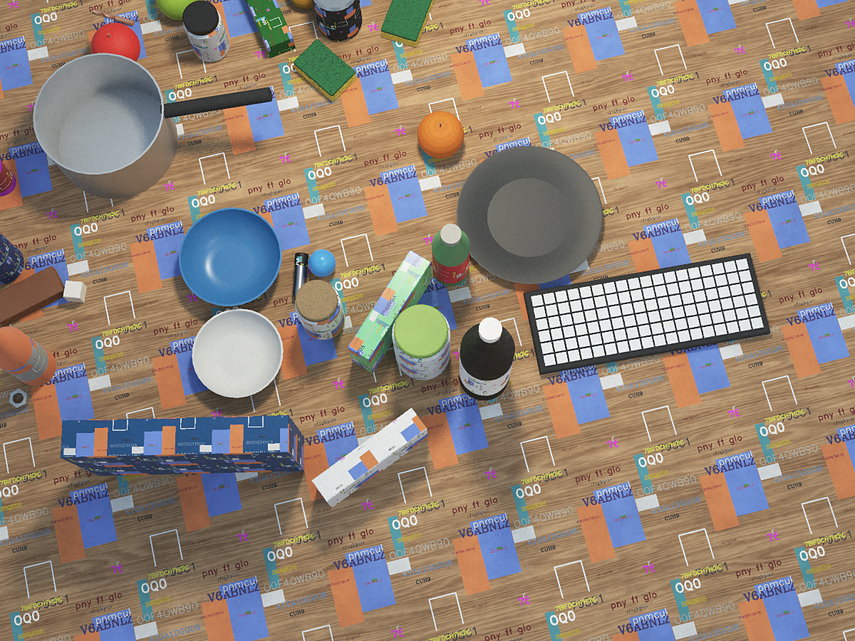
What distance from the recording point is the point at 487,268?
192.4 centimetres

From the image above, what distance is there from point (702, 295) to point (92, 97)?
102.6cm

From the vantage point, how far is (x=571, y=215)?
6.429ft

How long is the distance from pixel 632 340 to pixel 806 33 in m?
0.604

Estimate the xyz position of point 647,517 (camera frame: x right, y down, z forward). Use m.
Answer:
(0.326, 0.292, 1.846)

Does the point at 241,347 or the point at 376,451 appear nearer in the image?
the point at 376,451

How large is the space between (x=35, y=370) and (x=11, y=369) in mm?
54

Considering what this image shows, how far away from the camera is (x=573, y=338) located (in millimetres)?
1898

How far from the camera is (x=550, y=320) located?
190.5 cm

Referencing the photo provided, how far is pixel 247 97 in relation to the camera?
187.3 cm

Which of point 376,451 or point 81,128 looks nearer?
point 376,451

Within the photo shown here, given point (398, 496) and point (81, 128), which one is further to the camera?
point (81, 128)

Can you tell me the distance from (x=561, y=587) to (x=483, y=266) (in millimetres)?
499

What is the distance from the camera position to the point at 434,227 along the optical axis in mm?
1963

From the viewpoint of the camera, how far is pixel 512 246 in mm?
1949

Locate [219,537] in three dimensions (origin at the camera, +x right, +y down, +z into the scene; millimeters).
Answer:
(-309, 322, 1848)

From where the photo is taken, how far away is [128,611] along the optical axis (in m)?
1.823

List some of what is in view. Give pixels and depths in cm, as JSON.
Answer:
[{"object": "bottle", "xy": [450, 255], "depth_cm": 180.7}, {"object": "box", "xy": [184, 445], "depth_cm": 168.7}]
